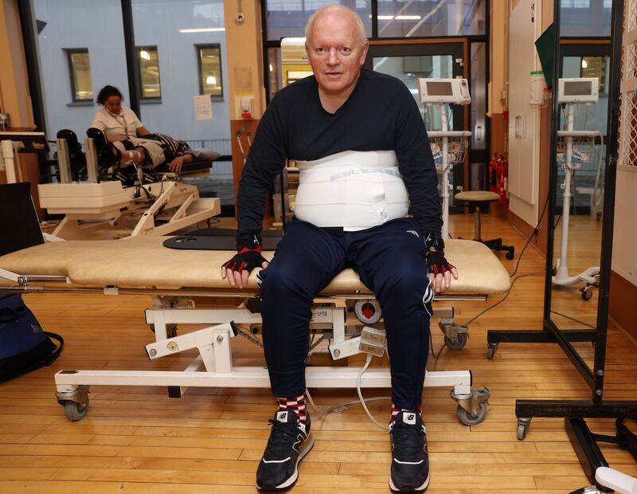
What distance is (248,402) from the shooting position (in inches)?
73.5

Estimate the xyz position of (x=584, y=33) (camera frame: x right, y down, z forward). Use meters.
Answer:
(0.95, -0.76, 2.02)

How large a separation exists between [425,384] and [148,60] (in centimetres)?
590

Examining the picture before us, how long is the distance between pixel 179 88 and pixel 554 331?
216 inches

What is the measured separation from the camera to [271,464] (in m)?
1.40

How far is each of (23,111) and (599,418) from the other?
6.40 m

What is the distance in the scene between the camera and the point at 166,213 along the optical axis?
189 inches

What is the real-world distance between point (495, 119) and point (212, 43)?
3242mm

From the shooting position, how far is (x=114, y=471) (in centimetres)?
150

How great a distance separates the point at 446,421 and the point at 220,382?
0.69 metres

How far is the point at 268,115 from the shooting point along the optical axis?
67.9 inches

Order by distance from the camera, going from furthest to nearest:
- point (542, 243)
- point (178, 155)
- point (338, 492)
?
point (178, 155), point (542, 243), point (338, 492)

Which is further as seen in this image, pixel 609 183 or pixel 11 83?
pixel 11 83

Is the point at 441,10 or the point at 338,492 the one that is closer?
the point at 338,492

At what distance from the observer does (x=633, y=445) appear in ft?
4.79

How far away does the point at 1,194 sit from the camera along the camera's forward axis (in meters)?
2.05

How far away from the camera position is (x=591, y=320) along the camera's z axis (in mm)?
2275

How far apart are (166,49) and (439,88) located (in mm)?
4244

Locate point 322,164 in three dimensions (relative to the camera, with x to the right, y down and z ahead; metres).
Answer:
(0.01, -0.24, 1.68)

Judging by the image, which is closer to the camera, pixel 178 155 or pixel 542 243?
pixel 542 243

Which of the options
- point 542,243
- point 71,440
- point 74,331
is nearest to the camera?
point 71,440

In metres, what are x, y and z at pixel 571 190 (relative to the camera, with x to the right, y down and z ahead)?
(1.21, -0.27, 2.72)

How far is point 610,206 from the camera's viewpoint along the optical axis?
1415 mm
